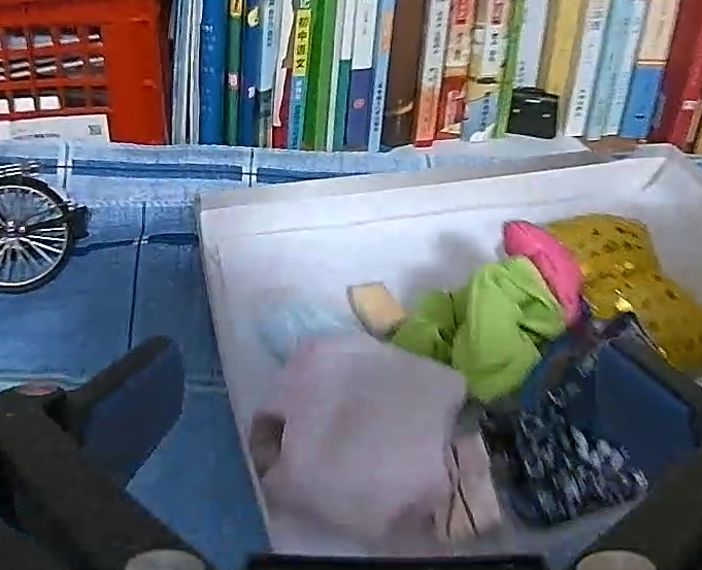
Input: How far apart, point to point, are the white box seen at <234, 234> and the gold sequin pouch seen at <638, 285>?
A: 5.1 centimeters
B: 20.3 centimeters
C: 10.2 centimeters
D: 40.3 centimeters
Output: B
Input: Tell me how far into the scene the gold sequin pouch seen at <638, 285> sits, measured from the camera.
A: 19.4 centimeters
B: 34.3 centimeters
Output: B
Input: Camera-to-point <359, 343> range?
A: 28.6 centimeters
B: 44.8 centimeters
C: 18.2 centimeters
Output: A
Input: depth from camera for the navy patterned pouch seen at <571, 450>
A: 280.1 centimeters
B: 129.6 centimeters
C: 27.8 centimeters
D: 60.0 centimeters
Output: C
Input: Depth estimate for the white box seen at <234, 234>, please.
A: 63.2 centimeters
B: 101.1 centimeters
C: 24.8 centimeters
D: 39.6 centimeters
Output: D
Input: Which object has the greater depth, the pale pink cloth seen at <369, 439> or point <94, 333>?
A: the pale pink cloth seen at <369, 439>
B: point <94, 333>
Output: B
